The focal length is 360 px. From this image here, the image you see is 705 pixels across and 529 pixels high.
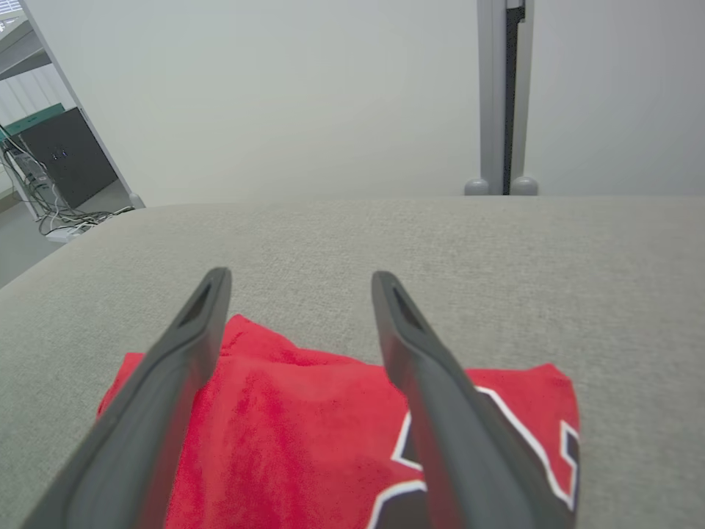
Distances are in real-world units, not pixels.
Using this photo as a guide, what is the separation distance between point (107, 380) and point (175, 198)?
2.833 ft

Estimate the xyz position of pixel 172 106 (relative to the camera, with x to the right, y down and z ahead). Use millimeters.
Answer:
(-422, -374, 790)

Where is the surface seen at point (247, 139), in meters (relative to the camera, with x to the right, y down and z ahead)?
(-0.232, -0.280, 0.771)

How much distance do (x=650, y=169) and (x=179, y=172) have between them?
97.6cm

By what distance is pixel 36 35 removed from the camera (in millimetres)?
851

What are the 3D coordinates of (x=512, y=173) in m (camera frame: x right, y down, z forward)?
(0.266, -0.155, 0.638)

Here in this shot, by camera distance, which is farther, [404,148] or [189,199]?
[189,199]

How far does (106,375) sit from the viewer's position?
0.816ft

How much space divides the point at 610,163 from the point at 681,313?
0.446 m

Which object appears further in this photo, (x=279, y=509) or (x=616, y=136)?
(x=616, y=136)

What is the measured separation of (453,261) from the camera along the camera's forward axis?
0.949 feet

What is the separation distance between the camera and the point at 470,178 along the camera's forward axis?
0.660 m

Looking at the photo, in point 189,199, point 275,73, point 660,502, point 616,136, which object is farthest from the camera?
point 189,199

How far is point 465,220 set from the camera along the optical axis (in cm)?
34.2

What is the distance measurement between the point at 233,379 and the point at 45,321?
0.296 meters

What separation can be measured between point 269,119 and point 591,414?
71.4 centimetres

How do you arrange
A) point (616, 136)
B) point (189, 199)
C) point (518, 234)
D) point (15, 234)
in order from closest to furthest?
1. point (518, 234)
2. point (616, 136)
3. point (189, 199)
4. point (15, 234)

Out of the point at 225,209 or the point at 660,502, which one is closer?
the point at 660,502

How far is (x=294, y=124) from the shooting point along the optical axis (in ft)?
2.331

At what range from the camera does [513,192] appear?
65.6cm

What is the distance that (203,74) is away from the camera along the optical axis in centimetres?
71.2

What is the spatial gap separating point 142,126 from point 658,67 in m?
1.012

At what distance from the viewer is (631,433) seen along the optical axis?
0.172 metres
